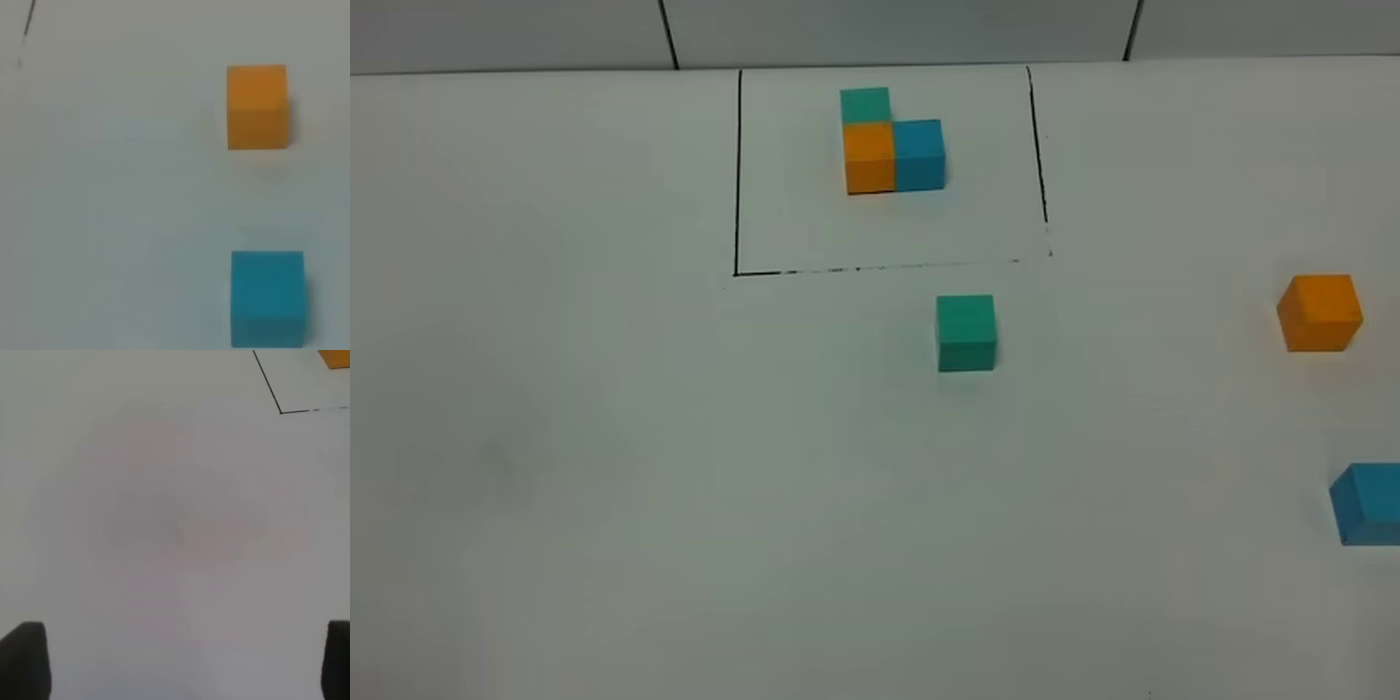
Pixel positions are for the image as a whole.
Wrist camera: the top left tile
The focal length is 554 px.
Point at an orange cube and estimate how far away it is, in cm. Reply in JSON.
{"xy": [259, 107], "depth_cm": 43.4}
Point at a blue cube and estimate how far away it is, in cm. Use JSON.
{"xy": [268, 298], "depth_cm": 34.9}
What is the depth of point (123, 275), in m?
0.417
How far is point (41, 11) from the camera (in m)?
0.595
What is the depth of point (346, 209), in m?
0.438
